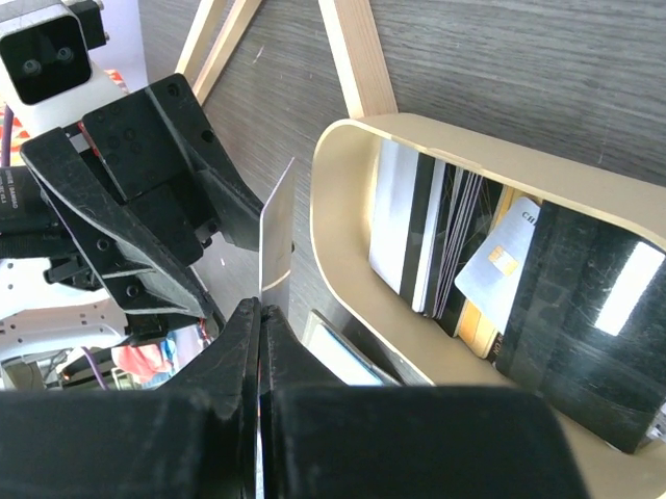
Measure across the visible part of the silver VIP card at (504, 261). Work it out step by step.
Physical span ≈ 1.9 cm
Endpoints: (475, 253), (521, 267)
Span in the image = sqrt((521 - 475)^2 + (267 - 253)^2) = 48 px
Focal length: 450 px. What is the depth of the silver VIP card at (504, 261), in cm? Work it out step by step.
Depth = focal length * physical span / span in the image = 450 * 1.9 / 48 = 17.8 cm
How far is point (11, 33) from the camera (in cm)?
20.3
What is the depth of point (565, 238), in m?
0.15
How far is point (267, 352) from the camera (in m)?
0.10
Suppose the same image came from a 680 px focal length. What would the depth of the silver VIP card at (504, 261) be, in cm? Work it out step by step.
Depth = focal length * physical span / span in the image = 680 * 1.9 / 48 = 26.9 cm
